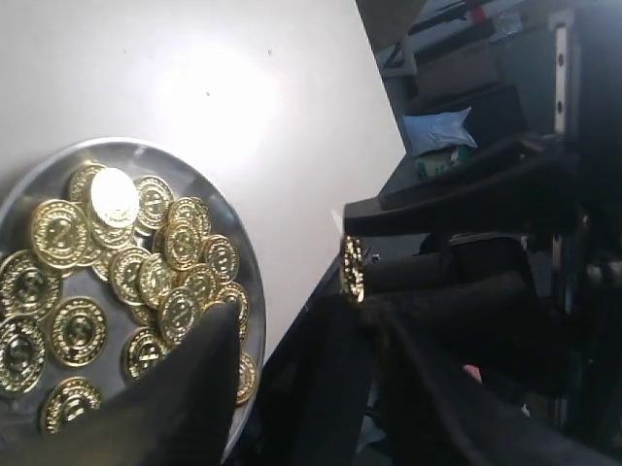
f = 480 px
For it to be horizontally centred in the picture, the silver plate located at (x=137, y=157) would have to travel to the right.
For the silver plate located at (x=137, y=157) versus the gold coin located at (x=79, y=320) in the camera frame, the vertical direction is up.
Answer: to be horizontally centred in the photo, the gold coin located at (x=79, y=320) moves right.
